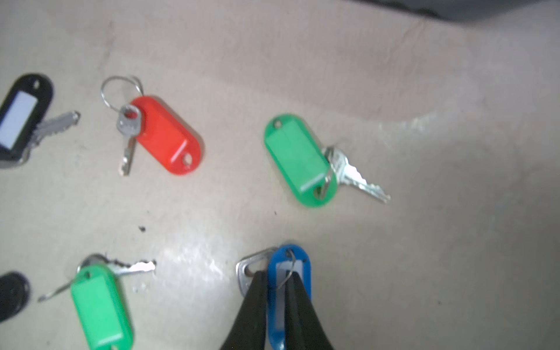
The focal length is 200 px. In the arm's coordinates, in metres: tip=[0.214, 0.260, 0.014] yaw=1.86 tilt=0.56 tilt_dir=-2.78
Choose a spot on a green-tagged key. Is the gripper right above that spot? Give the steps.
Green-tagged key: at (304, 166)
Where the gripper would land: (277, 285)
Gap right in the image: about 0.013 m
Gap up in the image: about 0.055 m
Image right, in the arm's axes = (cos(yaw), sin(yaw)) = (cos(1.86), sin(1.86)) = (-0.285, 0.958)
Image up, in the arm's axes = (-sin(yaw), cos(yaw)) = (-0.958, -0.285)
Move = gap right * image right + gap up * image up = 0.013 * (-0.285, 0.958) + 0.055 * (-0.958, -0.285) = (-0.056, -0.003) m
New position = tip + move = (0.214, 0.260) + (-0.056, -0.003) = (0.158, 0.257) m
Length of the move = sqrt((-0.056)^2 + (-0.003)^2) = 0.056 m
Lined up (within 0.02 m)? 0.056 >= 0.02, so no
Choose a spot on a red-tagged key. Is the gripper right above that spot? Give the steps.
Red-tagged key: at (166, 139)
Where the gripper would land: (277, 285)
Gap right in the image: about -0.060 m
Gap up in the image: about 0.068 m
Image right, in the arm's axes = (cos(yaw), sin(yaw)) = (cos(1.86), sin(1.86)) = (-0.285, 0.958)
Image up, in the arm's axes = (-sin(yaw), cos(yaw)) = (-0.958, -0.285)
Move = gap right * image right + gap up * image up = -0.060 * (-0.285, 0.958) + 0.068 * (-0.958, -0.285) = (-0.048, -0.077) m
New position = tip + move = (0.214, 0.260) + (-0.048, -0.077) = (0.166, 0.183) m
Length of the move = sqrt((-0.048)^2 + (-0.077)^2) = 0.091 m
Lined up (within 0.02 m)? 0.091 >= 0.02, so no
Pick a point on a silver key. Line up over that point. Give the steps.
Silver key: at (129, 125)
Where the gripper would land: (277, 285)
Gap right in the image: about -0.080 m
Gap up in the image: about 0.075 m
Image right, in the arm's axes = (cos(yaw), sin(yaw)) = (cos(1.86), sin(1.86)) = (-0.285, 0.958)
Image up, in the arm's axes = (-sin(yaw), cos(yaw)) = (-0.958, -0.285)
Move = gap right * image right + gap up * image up = -0.080 * (-0.285, 0.958) + 0.075 * (-0.958, -0.285) = (-0.049, -0.098) m
New position = tip + move = (0.214, 0.260) + (-0.049, -0.098) = (0.165, 0.162) m
Length of the move = sqrt((-0.049)^2 + (-0.098)^2) = 0.110 m
Lined up before the move (within 0.02 m)? 0.110 >= 0.02, so no
